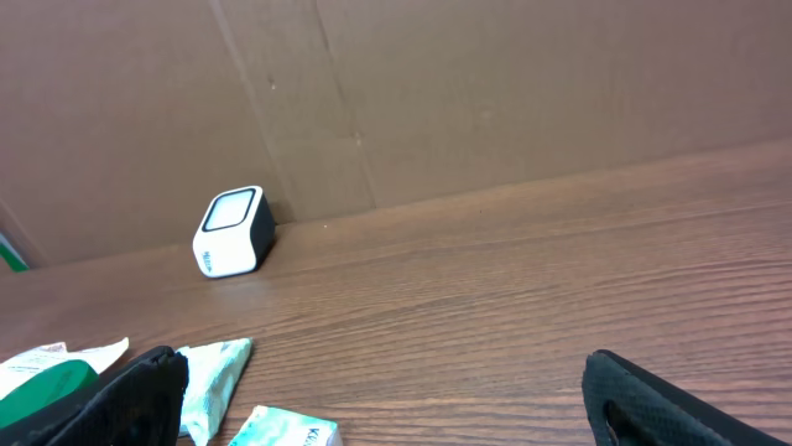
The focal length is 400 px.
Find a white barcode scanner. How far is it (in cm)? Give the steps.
Position in the image: (235, 236)
Edges: (194, 241), (273, 223)
Apparent size = sqrt((273 - 194)^2 + (241 - 223)^2) = 81 px
Real size: about 11.8 cm
Distance from the camera = focal length * real size / apparent size = 400 * 11.8 / 81 = 58.3 cm
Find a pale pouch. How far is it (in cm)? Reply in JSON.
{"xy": [215, 359], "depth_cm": 37.6}
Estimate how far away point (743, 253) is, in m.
0.355
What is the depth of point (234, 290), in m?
0.534
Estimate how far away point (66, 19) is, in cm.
60.0
